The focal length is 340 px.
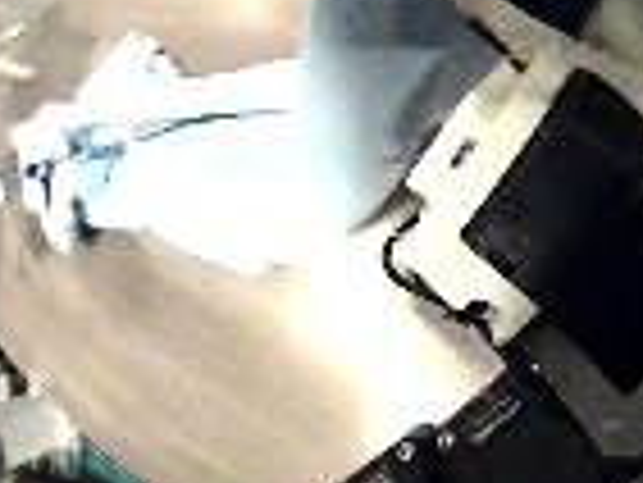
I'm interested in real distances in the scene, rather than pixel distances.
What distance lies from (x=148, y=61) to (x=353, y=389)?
1.023 ft

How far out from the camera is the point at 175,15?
0.262 meters

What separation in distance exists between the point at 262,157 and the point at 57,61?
32.8 cm

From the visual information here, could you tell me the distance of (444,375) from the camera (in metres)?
0.202

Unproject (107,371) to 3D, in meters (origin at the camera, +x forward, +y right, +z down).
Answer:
(0.279, -0.203, 0.124)

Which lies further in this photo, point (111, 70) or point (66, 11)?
point (66, 11)

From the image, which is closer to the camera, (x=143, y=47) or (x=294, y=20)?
(x=294, y=20)

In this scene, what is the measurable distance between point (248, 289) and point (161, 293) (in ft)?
0.265

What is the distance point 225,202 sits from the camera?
8.75 inches

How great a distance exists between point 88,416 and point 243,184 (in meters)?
0.303

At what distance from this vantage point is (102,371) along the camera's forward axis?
0.922 ft

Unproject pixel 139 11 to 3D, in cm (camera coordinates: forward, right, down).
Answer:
(27.6, -17.9, -23.2)

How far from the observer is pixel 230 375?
24.2cm

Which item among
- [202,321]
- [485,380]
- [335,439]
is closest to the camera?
[485,380]

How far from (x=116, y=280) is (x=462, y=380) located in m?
0.287

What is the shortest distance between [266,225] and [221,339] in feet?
0.320

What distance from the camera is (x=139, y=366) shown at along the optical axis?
0.877 ft

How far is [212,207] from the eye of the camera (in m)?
0.224

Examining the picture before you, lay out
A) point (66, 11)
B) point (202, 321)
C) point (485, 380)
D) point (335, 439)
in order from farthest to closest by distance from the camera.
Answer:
point (66, 11)
point (202, 321)
point (335, 439)
point (485, 380)

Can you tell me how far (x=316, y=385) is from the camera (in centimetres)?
22.4

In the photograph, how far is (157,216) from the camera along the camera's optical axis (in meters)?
0.234

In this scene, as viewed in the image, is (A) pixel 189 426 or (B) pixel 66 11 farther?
(B) pixel 66 11

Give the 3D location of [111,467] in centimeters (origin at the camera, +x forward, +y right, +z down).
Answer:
(39.3, -30.5, 33.5)
